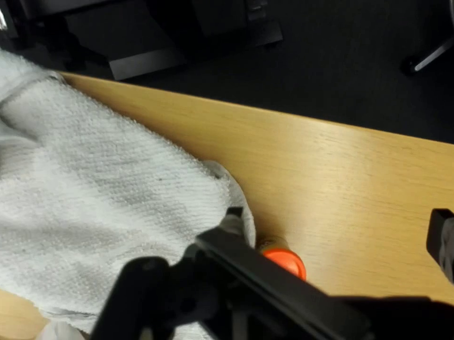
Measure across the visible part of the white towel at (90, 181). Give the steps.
Real size ≈ 18.5 cm
Endpoints: (26, 297), (125, 118)
Size in pixels = sqrt((125 - 26)^2 + (297 - 118)^2) = 205 px
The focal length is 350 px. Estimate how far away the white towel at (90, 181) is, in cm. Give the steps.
Depth = focal length * real size / size in pixels = 350 * 18.5 / 205 = 31.6 cm
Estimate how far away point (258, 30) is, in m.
1.224
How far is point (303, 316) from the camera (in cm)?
7.8
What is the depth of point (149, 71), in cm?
121.4
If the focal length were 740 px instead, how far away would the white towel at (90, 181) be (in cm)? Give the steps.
Depth = focal length * real size / size in pixels = 740 * 18.5 / 205 = 66.8 cm
